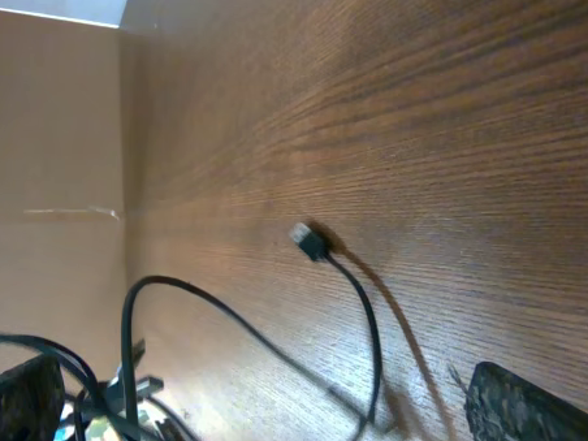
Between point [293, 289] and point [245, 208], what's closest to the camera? point [293, 289]
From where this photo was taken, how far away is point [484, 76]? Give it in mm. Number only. 158
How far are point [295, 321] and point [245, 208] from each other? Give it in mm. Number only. 111
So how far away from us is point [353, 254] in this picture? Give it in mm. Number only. 227
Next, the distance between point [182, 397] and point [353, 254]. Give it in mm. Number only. 414
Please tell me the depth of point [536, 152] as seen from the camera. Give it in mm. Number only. 143
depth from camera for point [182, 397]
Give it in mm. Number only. 537
